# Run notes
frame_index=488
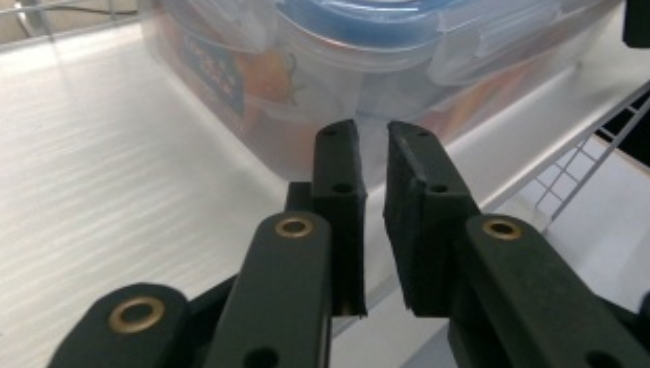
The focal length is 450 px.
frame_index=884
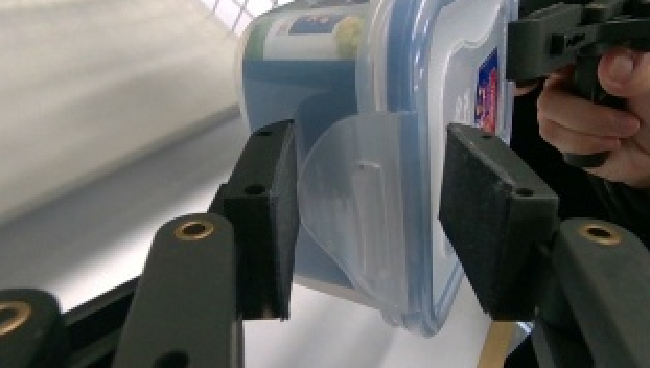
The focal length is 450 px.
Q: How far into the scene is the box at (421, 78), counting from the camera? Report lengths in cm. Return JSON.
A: {"value_cm": 10.3}
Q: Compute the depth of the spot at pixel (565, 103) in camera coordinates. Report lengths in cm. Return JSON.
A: {"value_cm": 24.8}
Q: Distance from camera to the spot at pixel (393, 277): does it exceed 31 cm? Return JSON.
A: {"value": false}
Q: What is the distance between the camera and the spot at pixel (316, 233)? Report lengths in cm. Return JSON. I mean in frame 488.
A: {"value_cm": 6.9}
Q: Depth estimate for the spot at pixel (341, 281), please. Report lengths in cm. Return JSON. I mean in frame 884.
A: {"value_cm": 15.0}
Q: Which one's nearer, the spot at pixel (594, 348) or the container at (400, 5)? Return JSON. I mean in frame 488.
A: {"value": "spot at pixel (594, 348)"}
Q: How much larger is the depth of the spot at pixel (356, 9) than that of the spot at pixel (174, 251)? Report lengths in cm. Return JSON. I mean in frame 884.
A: {"value_cm": 4.9}
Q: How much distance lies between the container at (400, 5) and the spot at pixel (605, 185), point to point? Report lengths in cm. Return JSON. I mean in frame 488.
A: {"value_cm": 46.5}
